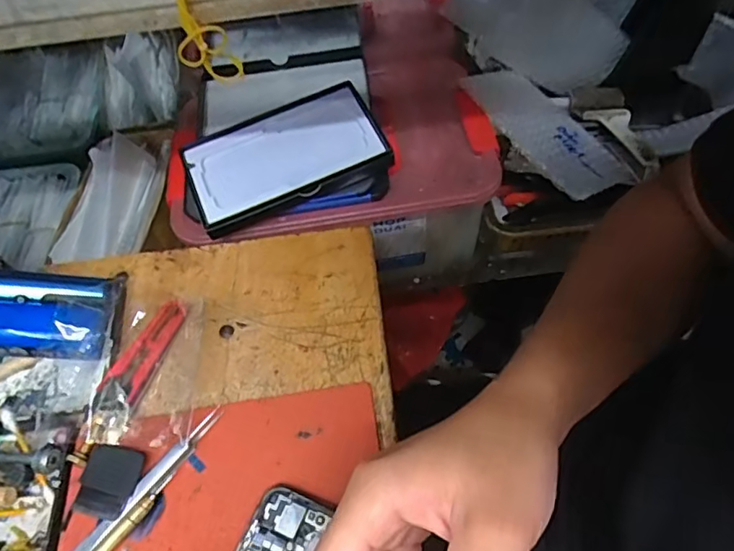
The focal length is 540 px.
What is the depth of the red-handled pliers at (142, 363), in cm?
39.0
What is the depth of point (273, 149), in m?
0.490
